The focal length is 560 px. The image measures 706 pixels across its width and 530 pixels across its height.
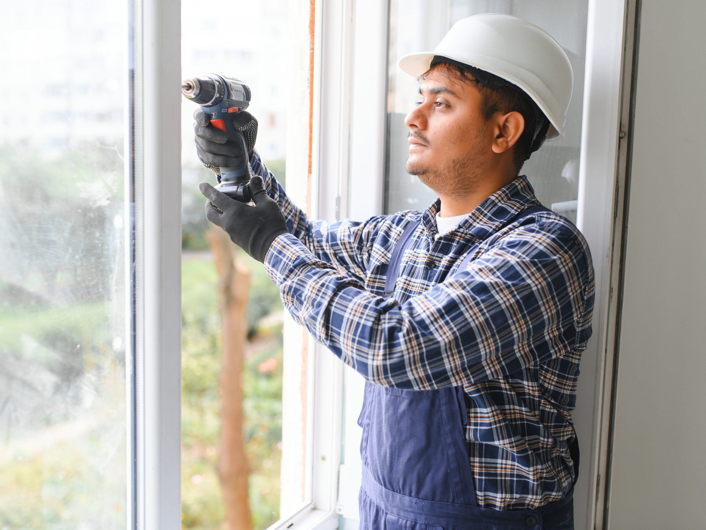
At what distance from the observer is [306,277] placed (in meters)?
1.01

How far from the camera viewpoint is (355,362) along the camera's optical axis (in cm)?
95

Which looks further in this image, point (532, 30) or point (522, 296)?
point (532, 30)

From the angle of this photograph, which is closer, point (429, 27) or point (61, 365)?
point (61, 365)

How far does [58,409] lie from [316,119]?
1081 millimetres

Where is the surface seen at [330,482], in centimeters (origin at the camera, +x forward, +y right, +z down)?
(178, -7, 70)

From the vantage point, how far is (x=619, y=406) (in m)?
1.45

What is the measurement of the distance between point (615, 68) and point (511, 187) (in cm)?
43

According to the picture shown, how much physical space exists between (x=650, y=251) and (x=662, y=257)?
3 cm

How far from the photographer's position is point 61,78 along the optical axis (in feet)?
2.96

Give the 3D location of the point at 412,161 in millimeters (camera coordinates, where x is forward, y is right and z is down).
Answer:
(1233, 132, -230)

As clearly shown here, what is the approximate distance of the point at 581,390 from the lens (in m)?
1.40

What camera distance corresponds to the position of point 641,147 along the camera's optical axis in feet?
4.53

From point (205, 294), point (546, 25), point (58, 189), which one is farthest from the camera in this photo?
point (205, 294)

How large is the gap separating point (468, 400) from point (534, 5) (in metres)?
1.05

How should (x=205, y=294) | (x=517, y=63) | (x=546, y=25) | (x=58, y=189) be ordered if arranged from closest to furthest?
(x=58, y=189) → (x=517, y=63) → (x=546, y=25) → (x=205, y=294)

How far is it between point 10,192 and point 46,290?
0.55 feet

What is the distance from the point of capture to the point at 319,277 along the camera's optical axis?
1.00 meters

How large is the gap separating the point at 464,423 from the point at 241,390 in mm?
3709

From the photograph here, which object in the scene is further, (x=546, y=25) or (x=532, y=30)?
(x=546, y=25)

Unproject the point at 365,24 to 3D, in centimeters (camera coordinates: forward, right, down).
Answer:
(162, 3, -70)

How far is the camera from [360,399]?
1.69 metres

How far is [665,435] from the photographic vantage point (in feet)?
4.70
